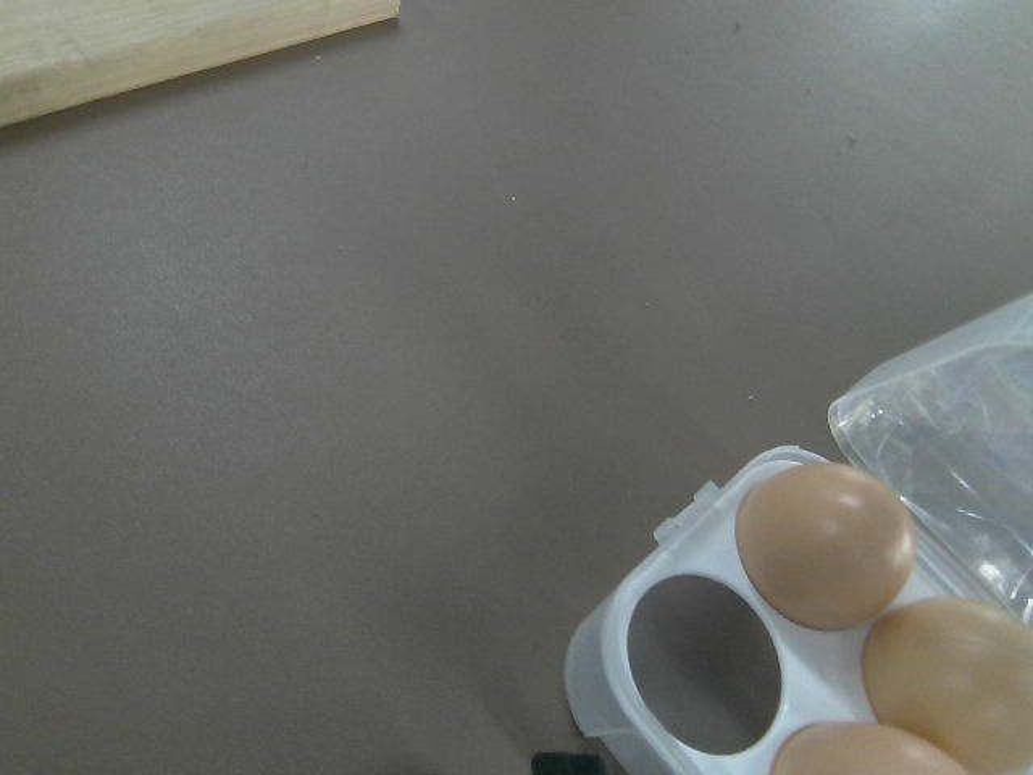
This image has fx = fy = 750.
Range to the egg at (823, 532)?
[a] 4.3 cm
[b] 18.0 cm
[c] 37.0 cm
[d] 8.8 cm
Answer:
b
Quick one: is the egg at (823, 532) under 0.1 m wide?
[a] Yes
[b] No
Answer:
a
